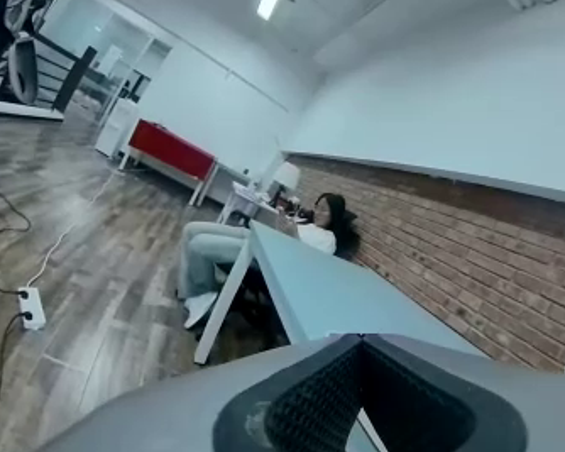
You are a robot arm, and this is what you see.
Check whether the distance from the camera to point [126, 207] is below 3.2 m. Answer yes or no. Yes
For this photo, is point [229, 92] or point [254, 319] closer to the camera? Point [254, 319]
Say how much deeper point [313, 170] sits than point [237, 253]. (Unit: m) 1.57 m
